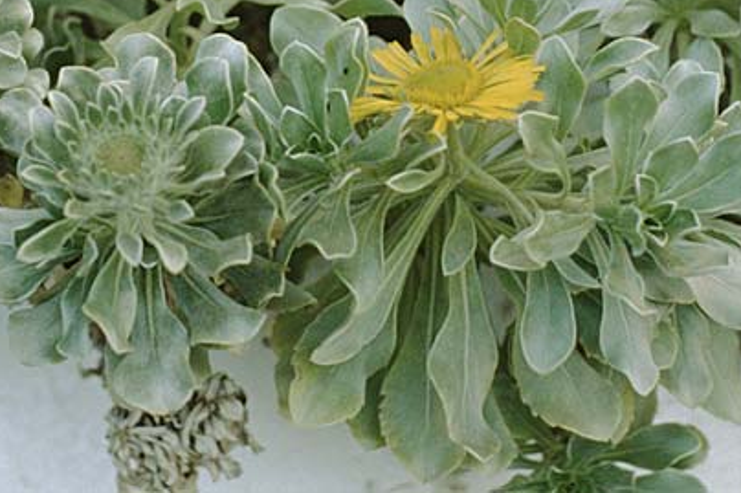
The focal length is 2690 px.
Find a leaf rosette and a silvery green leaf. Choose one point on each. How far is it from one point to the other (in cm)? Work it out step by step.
Leaf rosette: at (131, 222), depth ≈ 50.5 cm
Silvery green leaf: at (466, 365), depth ≈ 52.2 cm
Difference in the image plane ≈ 7.0 cm
Depth difference = 52.2 − 50.5 = 1.7 cm
Distance = √(difference in the image plane² + depth difference²) = √(7.0² + 1.7²) = 7.2 cm
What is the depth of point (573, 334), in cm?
51.3
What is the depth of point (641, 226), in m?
0.51
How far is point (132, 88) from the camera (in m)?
0.51
